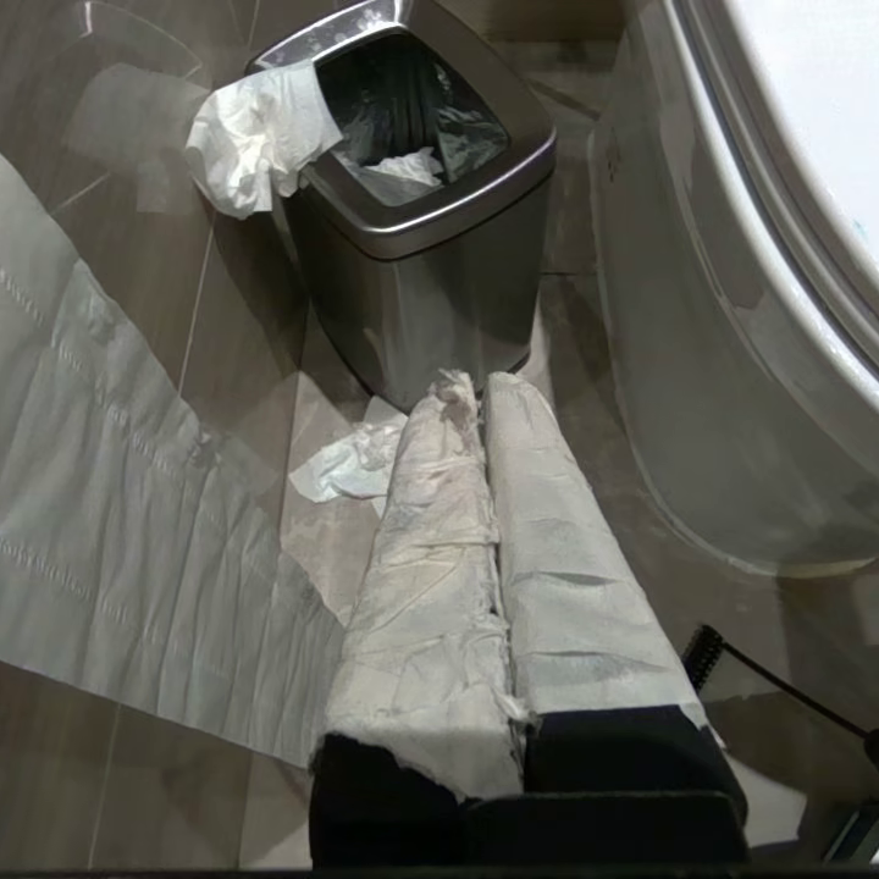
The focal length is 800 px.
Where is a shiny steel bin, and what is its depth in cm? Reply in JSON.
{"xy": [413, 243], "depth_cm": 55.4}
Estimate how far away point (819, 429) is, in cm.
37.8
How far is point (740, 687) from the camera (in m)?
0.668
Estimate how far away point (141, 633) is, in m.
0.263
